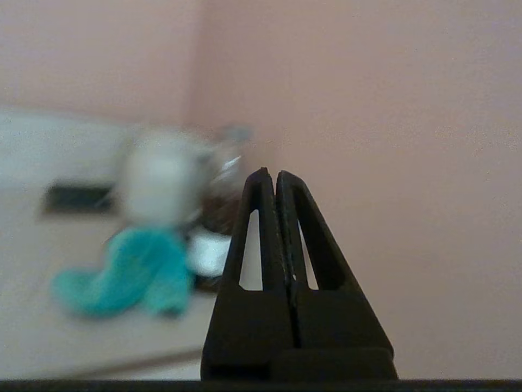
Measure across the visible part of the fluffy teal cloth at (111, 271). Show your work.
True size ≈ 15.7 cm
Edge pixels: (58, 274), (186, 268)
Size in the image = √((186 − 58)² + (274 − 268)²) = 128 px
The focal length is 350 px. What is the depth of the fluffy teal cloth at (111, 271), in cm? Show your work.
Distance = focal length × true size ÷ size in the image = 350 × 15.7 ÷ 128 = 42.9 cm
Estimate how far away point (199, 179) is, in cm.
55.8
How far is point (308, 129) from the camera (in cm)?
43.1
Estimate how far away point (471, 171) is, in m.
0.301
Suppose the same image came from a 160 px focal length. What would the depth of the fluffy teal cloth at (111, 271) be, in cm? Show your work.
Distance = focal length × true size ÷ size in the image = 160 × 15.7 ÷ 128 = 19.6 cm
